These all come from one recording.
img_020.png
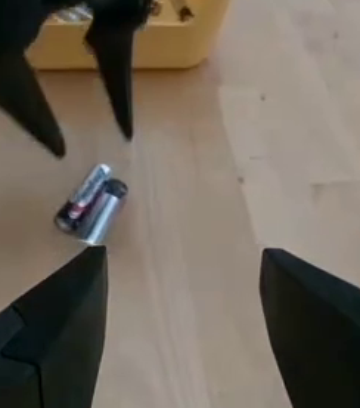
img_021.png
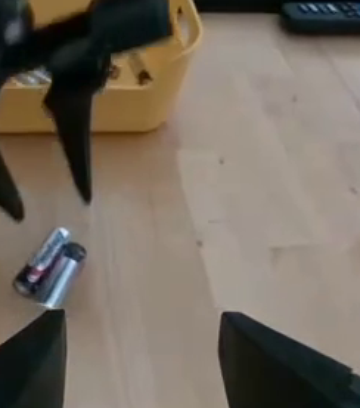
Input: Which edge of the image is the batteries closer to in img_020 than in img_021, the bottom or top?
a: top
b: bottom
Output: a
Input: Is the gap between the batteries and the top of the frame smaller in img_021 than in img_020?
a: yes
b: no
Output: b
